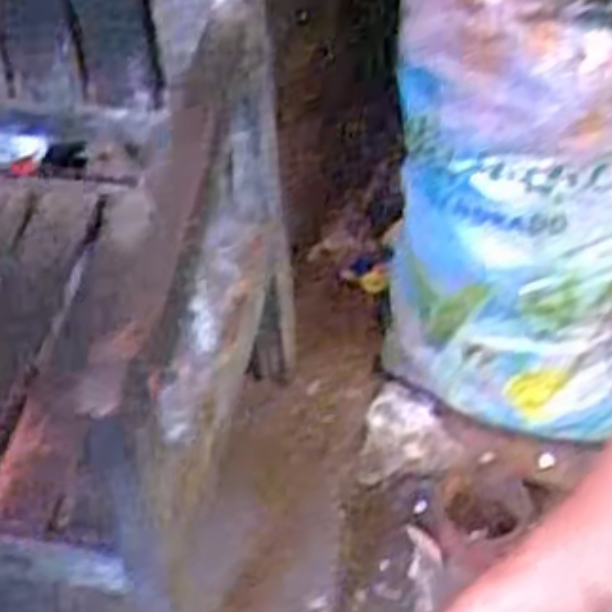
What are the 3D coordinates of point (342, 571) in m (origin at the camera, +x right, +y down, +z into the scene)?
(0.047, 0.352, 1.705)

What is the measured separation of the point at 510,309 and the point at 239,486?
0.416m

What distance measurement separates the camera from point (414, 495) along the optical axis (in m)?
1.798

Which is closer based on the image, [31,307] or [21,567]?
[21,567]

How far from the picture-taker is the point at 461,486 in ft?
5.926

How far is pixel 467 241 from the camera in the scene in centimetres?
160.8

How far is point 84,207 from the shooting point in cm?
168.0

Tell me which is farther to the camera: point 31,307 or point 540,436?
point 540,436

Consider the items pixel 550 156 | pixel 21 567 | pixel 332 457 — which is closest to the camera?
pixel 21 567

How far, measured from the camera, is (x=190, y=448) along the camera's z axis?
52.59 inches

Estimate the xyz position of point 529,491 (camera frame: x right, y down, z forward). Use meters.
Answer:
(0.305, 0.255, 1.790)

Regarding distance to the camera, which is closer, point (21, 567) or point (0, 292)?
point (21, 567)

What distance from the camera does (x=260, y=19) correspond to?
4.632 ft

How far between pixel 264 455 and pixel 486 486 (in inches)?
12.56

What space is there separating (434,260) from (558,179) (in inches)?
8.11

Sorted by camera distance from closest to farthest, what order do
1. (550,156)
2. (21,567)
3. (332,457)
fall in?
(21,567) → (550,156) → (332,457)

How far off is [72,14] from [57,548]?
60.5cm

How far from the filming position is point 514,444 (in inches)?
71.23

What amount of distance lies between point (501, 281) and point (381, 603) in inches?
17.86

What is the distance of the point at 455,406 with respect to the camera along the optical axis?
1810 millimetres

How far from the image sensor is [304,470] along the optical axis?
1749mm

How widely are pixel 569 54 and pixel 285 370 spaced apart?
0.579 m

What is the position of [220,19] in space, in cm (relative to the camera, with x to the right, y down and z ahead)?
(-9.0, -30.2, 135.3)
